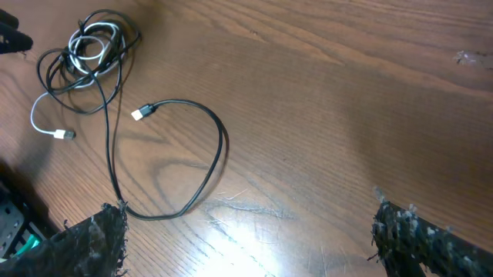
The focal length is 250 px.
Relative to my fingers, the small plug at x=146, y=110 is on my left.
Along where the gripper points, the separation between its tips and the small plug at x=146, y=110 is 0.28 m.
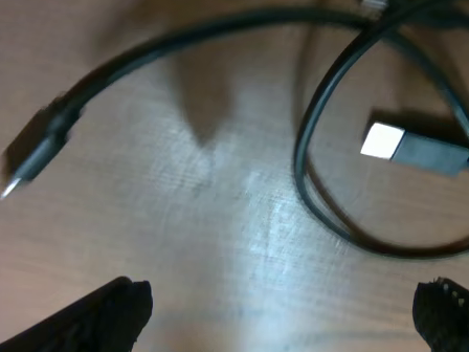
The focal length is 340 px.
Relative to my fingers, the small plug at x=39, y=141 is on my left.
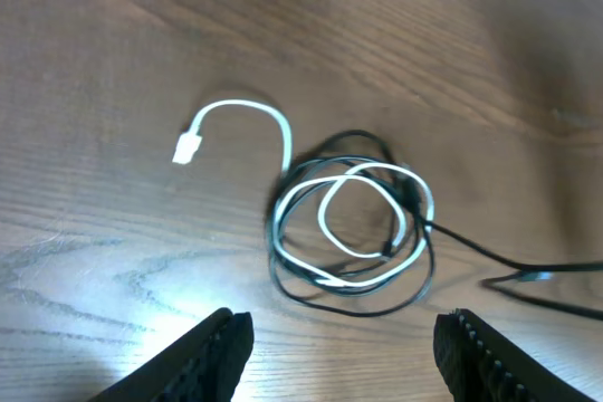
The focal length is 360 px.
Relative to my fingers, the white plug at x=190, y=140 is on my left.
